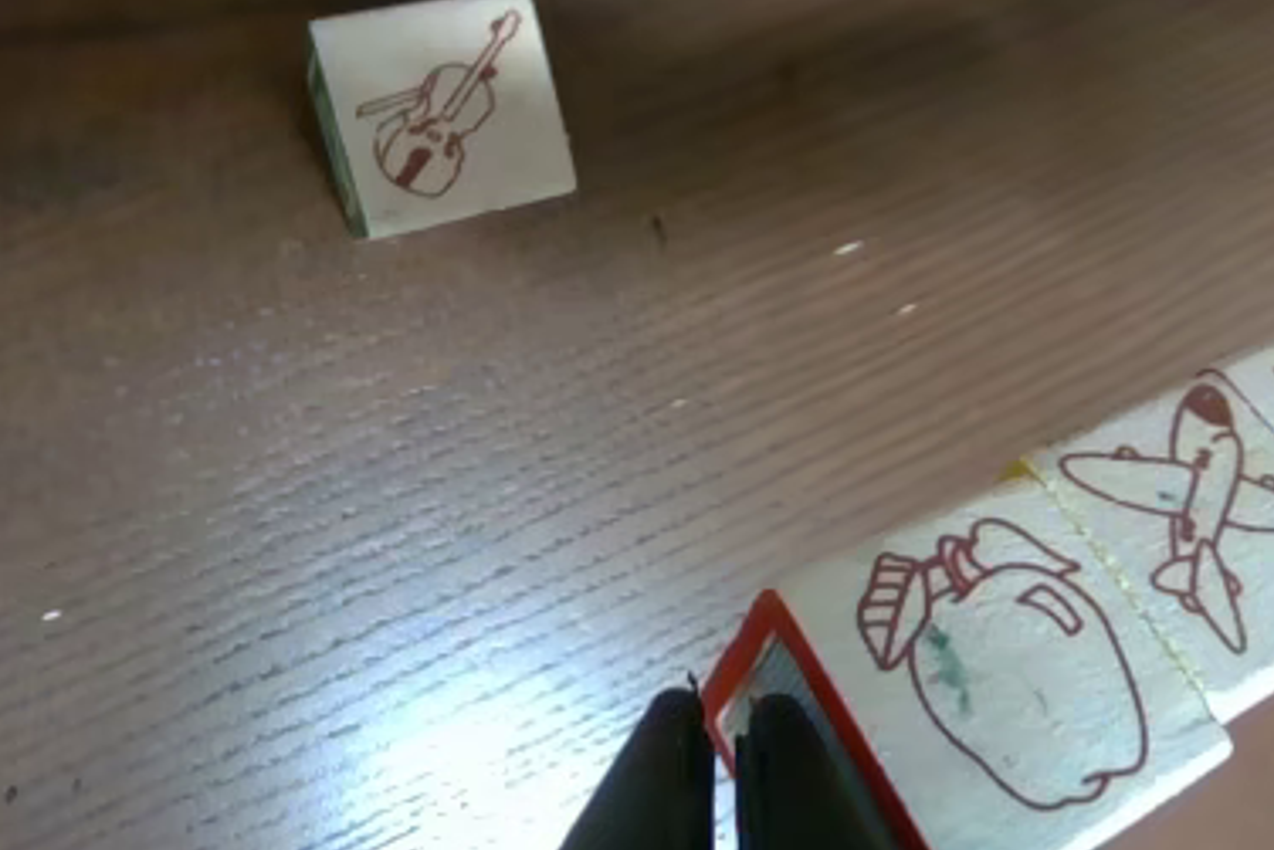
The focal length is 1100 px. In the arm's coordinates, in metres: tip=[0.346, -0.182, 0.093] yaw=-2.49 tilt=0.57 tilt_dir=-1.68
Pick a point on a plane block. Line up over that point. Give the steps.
Plane block: pixel (1197, 513)
Where the gripper would land: (480, 526)
Gap right in the picture ≈ 0.047 m
Gap up in the picture ≈ 0.018 m
Picture right, in the arm's axes = (cos(yaw), sin(yaw)) = (cos(-2.49), sin(-2.49)) = (-0.795, -0.606)
Picture up, in the arm's axes = (-sin(yaw), cos(yaw)) = (0.606, -0.795)
Move = gap right × picture right + gap up × picture up = 0.047 × (-0.795, -0.606) + 0.018 × (0.606, -0.795) = (-0.026, -0.043) m
Target = tip + move = (0.346, -0.182) + (-0.026, -0.043) = (0.320, -0.225) m
Distance to move = √((-0.026)² + (-0.043)²) = 0.050 m
Lined up before moving (within 0.02 m)? 0.050 ≥ 0.02, so no
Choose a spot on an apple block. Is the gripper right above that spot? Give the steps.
Apple block: pixel (1028, 682)
Where the gripper would land: (480, 526)
Gap right in the picture ≈ 0.022 m
Gap up in the picture ≈ 0.007 m, ignoring height (the point only appears below the landing spot because of the viewpoint)
Picture right, in the arm's axes = (cos(yaw), sin(yaw)) = (cos(-2.49), sin(-2.49)) = (-0.795, -0.606)
Picture up, in the arm's axes = (-sin(yaw), cos(yaw)) = (0.606, -0.795)
Move = gap right × picture right + gap up × picture up = 0.022 × (-0.795, -0.606) + 0.007 × (0.606, -0.795) = (-0.013, -0.019) m
Target = tip + move = (0.346, -0.182) + (-0.013, -0.019) = (0.333, -0.201) m
Distance to move = √((-0.013)² + (-0.019)²) = 0.023 m
Lined up (within 0.02 m)? 0.023 ≥ 0.02, so no
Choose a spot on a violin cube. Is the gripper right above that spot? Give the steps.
Violin cube: pixel (442, 110)
Where the gripper would land: (480, 526)
Gap right in the picture ≈ -0.011 m
Gap up in the picture ≈ 0.064 m
Picture right, in the arm's axes = (cos(yaw), sin(yaw)) = (cos(-2.49), sin(-2.49)) = (-0.795, -0.606)
Picture up, in the arm's axes = (-sin(yaw), cos(yaw)) = (0.606, -0.795)
Move = gap right × picture right + gap up × picture up = -0.011 × (-0.795, -0.606) + 0.064 × (0.606, -0.795) = (0.048, -0.044) m
Target = tip + move = (0.346, -0.182) + (0.048, -0.044) = (0.394, -0.226) m
Distance to move = √(0.048² + (-0.044)²) = 0.065 m
Lined up (within 0.02 m)? 0.065 ≥ 0.02, so no
